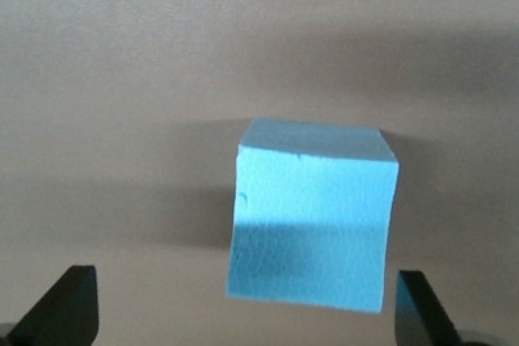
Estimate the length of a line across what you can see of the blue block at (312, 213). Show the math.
True size ≈ 5.4 cm
Edge pixels: (234, 204), (388, 222)
Apparent size = √((388 − 234)² + (222 − 204)²) = 155 px
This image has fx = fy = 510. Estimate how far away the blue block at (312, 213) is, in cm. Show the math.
Distance from the camera = focal length × true size / apparent size = 510 × 5.4 / 155 = 17.8 cm
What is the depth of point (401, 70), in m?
0.23
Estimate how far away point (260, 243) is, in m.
0.18
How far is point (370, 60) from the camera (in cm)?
23.4
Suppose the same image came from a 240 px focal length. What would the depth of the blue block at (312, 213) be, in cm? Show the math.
Distance from the camera = focal length × true size / apparent size = 240 × 5.4 / 155 = 8.4 cm
